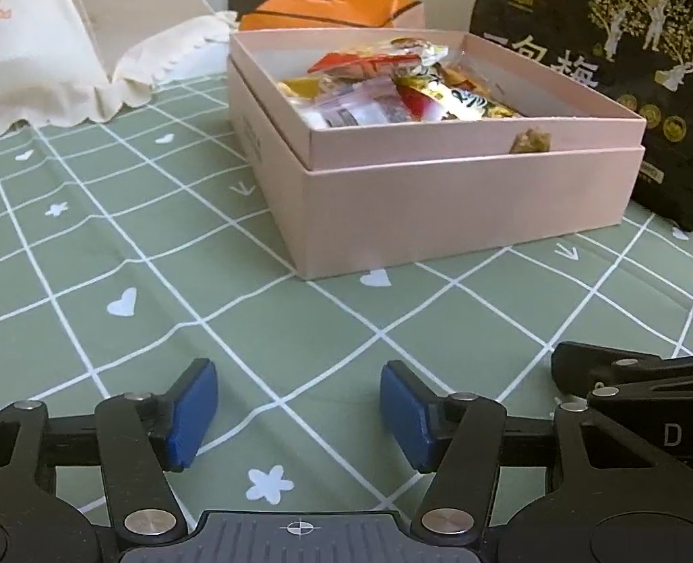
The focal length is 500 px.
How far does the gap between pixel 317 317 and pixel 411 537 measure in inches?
5.48

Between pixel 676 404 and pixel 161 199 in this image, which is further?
pixel 161 199

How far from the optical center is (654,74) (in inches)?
10.48

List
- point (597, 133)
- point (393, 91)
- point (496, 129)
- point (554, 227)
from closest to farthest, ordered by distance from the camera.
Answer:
point (496, 129)
point (597, 133)
point (554, 227)
point (393, 91)

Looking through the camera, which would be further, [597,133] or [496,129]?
[597,133]

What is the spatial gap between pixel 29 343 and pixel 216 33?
591 mm

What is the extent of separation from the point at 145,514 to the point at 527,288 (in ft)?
0.640

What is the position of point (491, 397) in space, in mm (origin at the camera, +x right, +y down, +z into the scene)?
(52, 41, 171)

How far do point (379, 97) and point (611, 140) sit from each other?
13.3 centimetres

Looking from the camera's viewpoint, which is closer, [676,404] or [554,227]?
[676,404]

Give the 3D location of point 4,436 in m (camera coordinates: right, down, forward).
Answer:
(-0.065, 0.031, 0.077)

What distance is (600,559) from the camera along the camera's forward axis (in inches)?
2.04

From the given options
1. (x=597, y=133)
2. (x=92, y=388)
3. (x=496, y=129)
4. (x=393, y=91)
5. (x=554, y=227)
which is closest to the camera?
(x=92, y=388)

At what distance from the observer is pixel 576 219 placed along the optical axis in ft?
0.834

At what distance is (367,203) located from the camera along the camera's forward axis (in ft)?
0.655

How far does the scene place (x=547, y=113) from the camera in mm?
311

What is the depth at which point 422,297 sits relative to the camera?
0.210 m

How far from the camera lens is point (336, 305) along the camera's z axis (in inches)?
8.02

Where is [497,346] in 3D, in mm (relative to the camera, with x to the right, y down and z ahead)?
(60, 26, 190)

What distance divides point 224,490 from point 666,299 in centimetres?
22.0

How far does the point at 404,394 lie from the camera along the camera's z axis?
122 millimetres

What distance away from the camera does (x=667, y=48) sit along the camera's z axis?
25.5cm

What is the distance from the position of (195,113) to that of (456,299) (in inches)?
10.47
